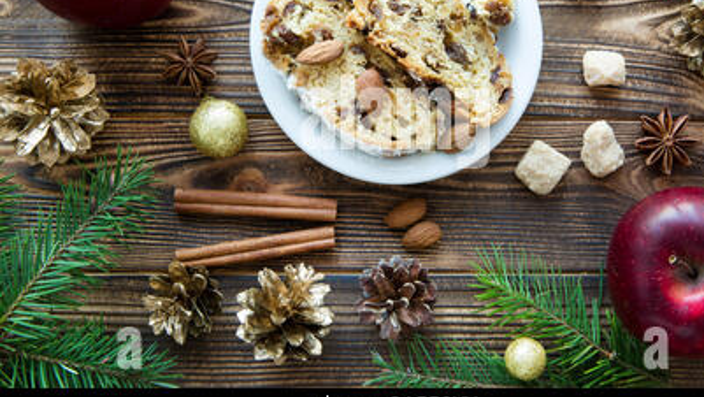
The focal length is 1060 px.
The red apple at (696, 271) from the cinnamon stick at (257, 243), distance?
20.9 cm
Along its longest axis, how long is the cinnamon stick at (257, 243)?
7.9 cm
